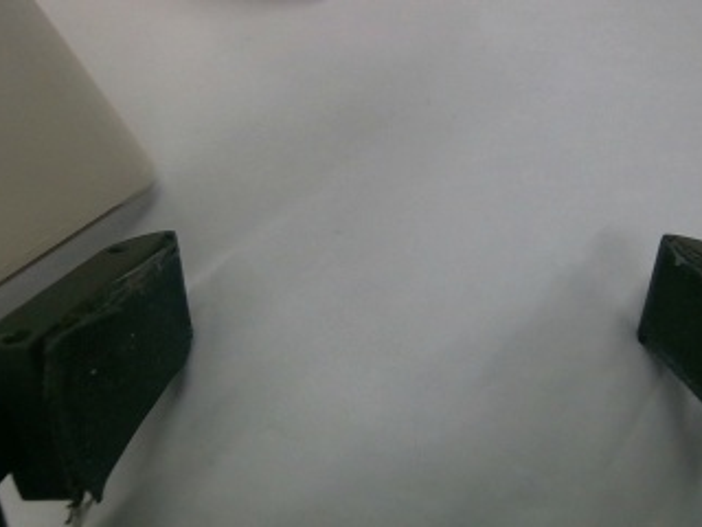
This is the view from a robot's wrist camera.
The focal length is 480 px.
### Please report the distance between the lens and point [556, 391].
Approx. 3.6 inches.

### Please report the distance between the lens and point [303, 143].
Approx. 4.6 inches.

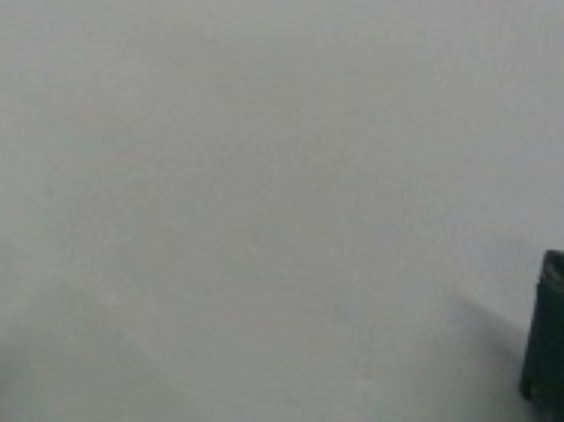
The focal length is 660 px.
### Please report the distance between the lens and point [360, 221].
Approx. 4.7 inches.

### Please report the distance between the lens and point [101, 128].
Approx. 4.8 inches.

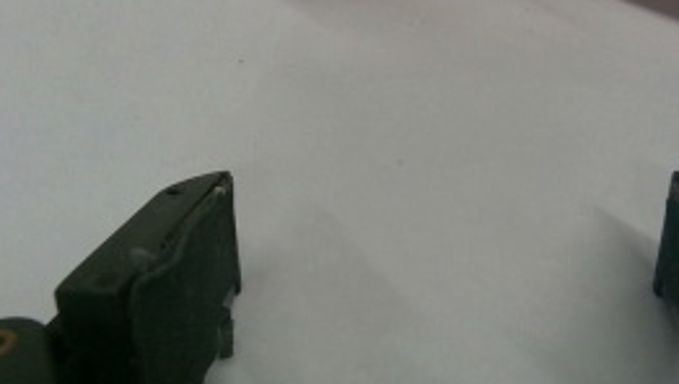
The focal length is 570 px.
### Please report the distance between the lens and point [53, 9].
Approx. 5.7 inches.

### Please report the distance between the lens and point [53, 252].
Approx. 4.6 inches.

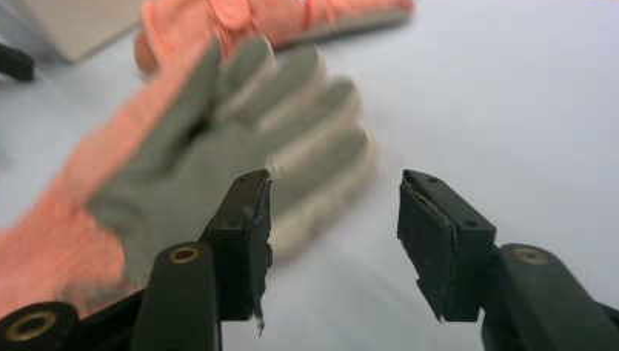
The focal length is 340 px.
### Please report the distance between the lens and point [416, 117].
Approx. 7.8 inches.

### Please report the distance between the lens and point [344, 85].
Approx. 7.7 inches.

